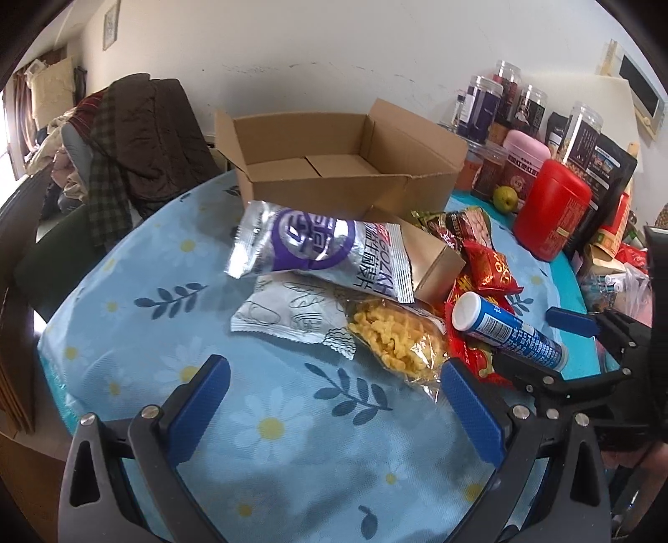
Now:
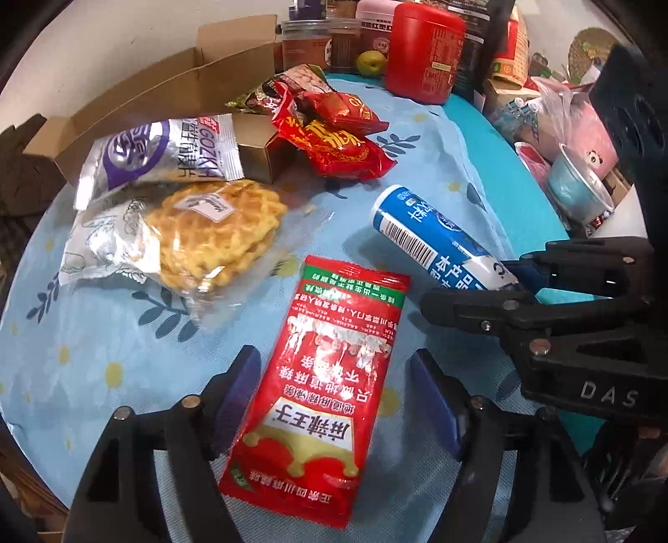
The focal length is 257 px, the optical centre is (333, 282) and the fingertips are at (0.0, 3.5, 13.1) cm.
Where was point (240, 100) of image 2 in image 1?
[423, 216]
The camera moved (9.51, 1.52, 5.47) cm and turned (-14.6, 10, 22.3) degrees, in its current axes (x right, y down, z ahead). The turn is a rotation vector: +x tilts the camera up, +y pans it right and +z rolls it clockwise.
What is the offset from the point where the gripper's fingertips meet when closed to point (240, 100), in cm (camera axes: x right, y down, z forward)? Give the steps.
In image 1: (423, 216)
Lens distortion: too large to triangulate
Depth by eye ≈ 18.5 cm
Right of the camera ≈ -8.7 cm
Down from the camera ≈ -17.1 cm
From the fingertips = (right, down, depth) − fingertips = (-8.7, -17.1, 18.5) − (0.0, 3.5, 13.1) = (-8.7, -20.6, 5.4) cm
Between the fingers? no
